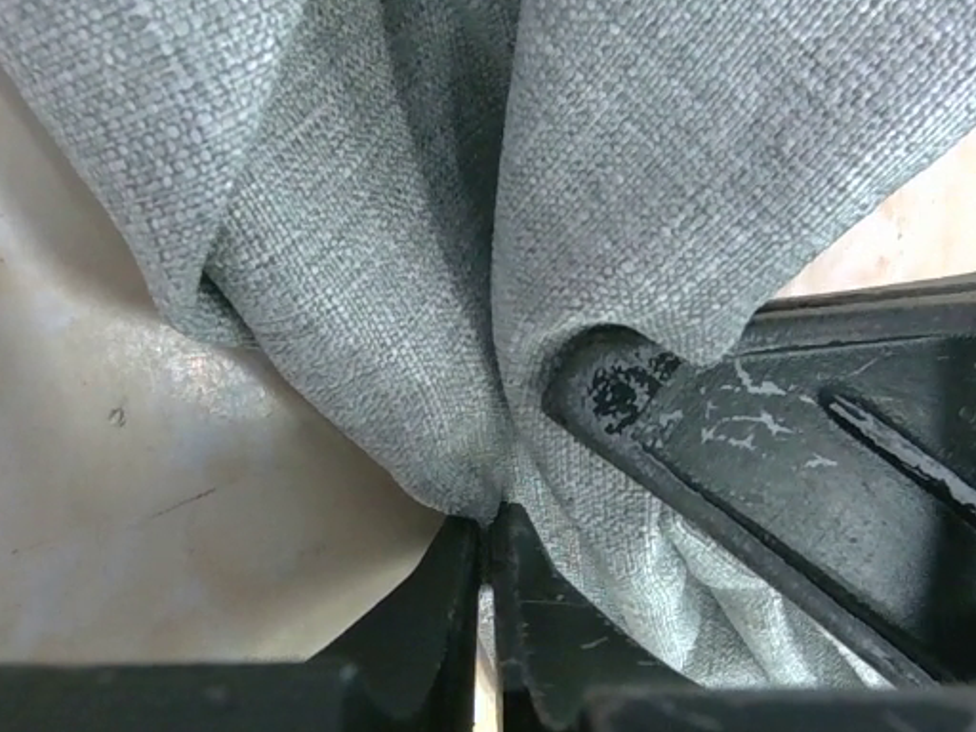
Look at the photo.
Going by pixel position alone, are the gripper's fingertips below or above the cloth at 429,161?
Below
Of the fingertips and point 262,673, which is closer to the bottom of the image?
Point 262,673
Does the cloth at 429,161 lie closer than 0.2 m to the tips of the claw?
Yes
